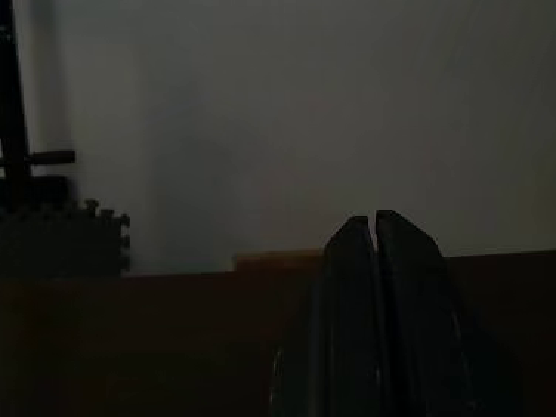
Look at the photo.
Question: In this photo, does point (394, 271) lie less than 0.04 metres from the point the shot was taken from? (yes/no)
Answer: no

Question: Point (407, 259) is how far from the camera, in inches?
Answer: Looks like 4 inches.

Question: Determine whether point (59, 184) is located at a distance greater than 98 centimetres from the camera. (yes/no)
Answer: yes

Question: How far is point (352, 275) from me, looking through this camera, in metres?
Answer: About 0.09 metres from the camera.

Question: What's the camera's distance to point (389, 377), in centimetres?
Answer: Close to 7 centimetres.

